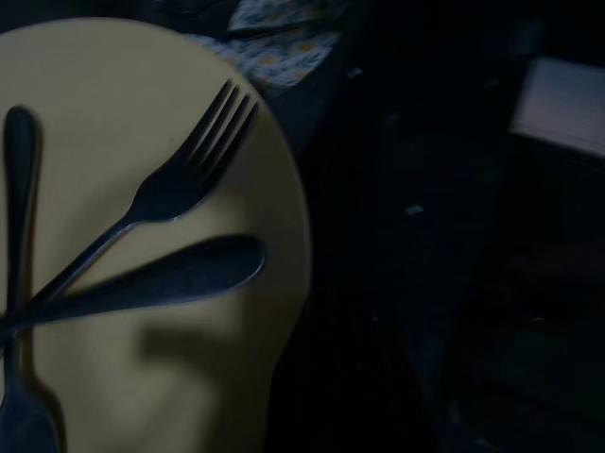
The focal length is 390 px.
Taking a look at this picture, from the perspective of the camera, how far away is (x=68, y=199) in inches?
5.45

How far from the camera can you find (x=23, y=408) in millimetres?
123

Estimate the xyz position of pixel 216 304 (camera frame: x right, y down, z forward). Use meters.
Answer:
(-0.027, 0.023, 0.116)

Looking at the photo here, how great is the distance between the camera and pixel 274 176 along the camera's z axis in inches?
4.66

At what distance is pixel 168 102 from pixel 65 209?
0.055 metres

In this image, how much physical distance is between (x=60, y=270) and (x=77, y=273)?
11 mm

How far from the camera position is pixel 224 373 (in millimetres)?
113

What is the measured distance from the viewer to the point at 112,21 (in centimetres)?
14.0

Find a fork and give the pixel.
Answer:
[180, 185]

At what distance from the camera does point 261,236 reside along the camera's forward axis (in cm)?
11.6

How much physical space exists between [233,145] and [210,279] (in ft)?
0.144

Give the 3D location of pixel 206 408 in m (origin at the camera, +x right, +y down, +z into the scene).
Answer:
(-0.030, 0.054, 0.114)

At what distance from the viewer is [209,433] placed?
112 millimetres

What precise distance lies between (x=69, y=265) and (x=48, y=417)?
0.161 ft

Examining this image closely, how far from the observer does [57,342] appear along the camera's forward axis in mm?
128

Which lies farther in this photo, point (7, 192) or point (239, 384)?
point (7, 192)
